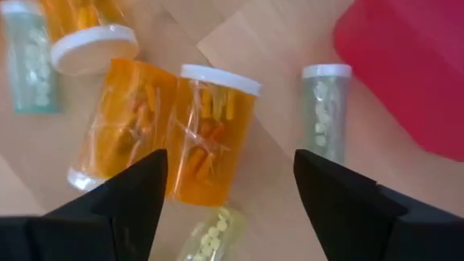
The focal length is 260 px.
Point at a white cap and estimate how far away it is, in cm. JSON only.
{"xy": [85, 51], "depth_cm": 13.8}
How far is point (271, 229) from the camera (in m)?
0.163
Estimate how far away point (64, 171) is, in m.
0.164
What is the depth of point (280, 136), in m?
0.166
